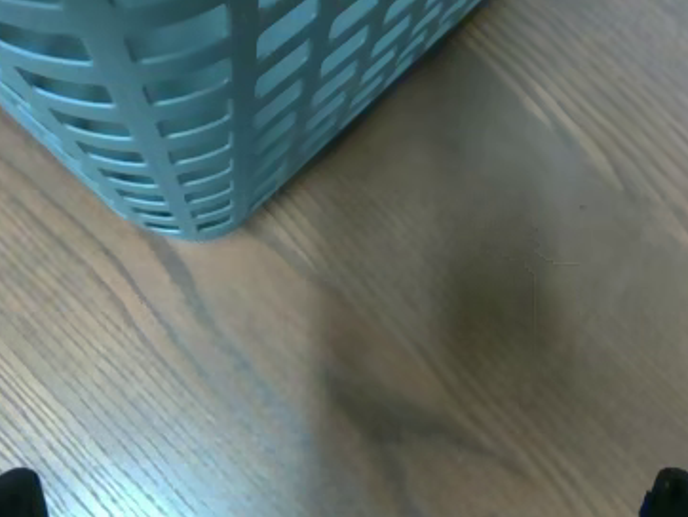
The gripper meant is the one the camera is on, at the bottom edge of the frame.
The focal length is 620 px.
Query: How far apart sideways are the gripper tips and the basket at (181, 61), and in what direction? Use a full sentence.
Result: The arm's lateral step to align the jaws with the basket is 4.1 centimeters to the left.
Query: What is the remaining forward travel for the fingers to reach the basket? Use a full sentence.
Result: Looking down the gripper's axis, the fingertips are behind the basket by 9.7 centimeters.
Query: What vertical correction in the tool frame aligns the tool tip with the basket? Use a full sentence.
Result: In the gripper frame, the vertical correction needed to align with the basket is 5.5 centimeters up.
